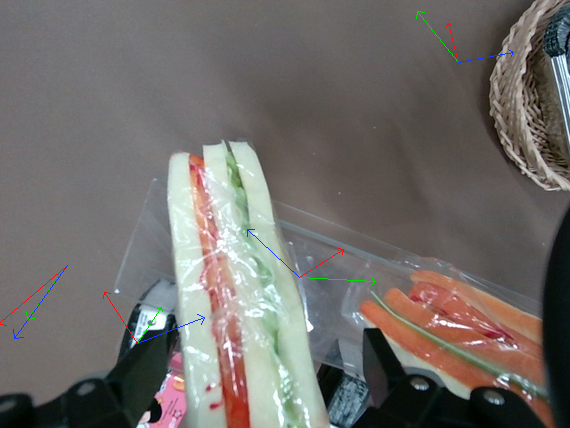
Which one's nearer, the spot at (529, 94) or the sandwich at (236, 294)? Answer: The sandwich at (236, 294).
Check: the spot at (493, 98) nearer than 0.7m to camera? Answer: Yes.
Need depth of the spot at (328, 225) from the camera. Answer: 0.36m.
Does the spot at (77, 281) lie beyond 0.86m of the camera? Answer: No.
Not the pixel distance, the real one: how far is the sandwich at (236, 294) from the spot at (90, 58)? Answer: 0.31m.
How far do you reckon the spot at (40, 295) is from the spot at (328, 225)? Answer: 0.31m.
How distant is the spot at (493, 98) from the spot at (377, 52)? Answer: 0.12m.
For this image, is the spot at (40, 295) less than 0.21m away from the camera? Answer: No.
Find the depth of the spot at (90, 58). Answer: 0.32m.
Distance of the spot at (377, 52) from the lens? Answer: 0.34m.
